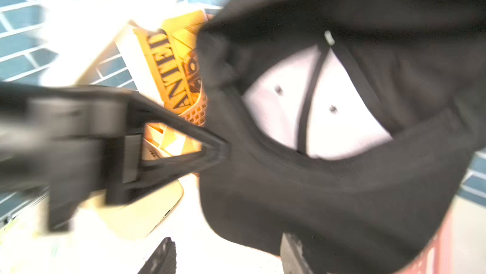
- Please find the distance between the brim at pixel x=337, y=206 and the gripper's fingertips. Reply in plain English.
- The straight-line distance between the gripper tips and the brim at pixel x=337, y=206 is 0.116 meters.
